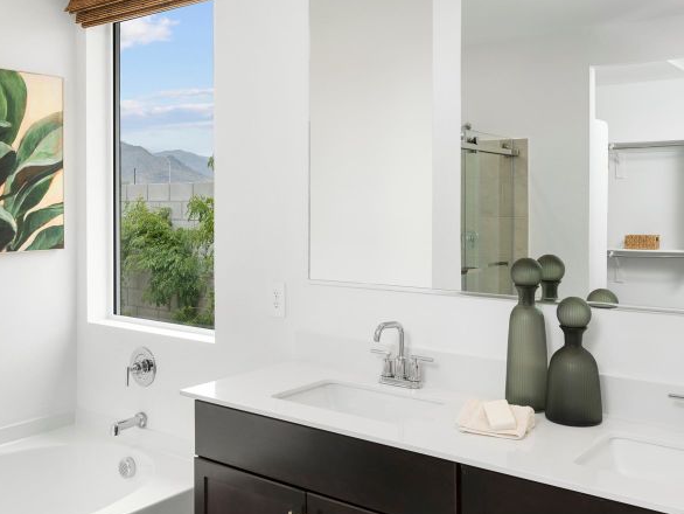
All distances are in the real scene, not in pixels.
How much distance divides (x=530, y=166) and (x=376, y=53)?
619mm

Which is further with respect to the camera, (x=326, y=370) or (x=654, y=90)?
(x=326, y=370)

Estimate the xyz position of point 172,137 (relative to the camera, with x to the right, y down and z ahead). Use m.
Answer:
(-0.72, -0.50, 3.08)

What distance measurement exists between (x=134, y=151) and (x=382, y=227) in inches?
57.8

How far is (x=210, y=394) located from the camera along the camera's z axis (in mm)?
1956

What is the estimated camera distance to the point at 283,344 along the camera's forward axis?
2.46m

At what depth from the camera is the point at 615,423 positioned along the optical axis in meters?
1.74

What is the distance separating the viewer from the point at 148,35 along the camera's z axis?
3137 mm

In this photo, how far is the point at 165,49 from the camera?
10.1 ft

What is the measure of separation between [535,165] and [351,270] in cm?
66

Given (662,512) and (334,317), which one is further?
(334,317)

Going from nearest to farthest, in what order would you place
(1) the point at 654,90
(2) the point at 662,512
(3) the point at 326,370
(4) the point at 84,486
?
(2) the point at 662,512, (1) the point at 654,90, (3) the point at 326,370, (4) the point at 84,486

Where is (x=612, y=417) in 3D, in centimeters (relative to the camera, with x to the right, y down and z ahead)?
(65, 39, 180)

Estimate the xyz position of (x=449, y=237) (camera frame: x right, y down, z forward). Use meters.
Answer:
(0.30, -0.05, 2.06)

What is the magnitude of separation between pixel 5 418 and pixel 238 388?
1.50m

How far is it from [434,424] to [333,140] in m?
0.98

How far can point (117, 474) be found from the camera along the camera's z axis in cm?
285

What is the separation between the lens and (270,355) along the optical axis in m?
2.50

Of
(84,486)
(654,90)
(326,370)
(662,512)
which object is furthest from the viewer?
(84,486)

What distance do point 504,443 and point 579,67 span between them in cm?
94

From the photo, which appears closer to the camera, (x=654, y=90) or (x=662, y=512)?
(x=662, y=512)

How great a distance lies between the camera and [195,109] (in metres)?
3.00

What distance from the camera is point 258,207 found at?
2.51m
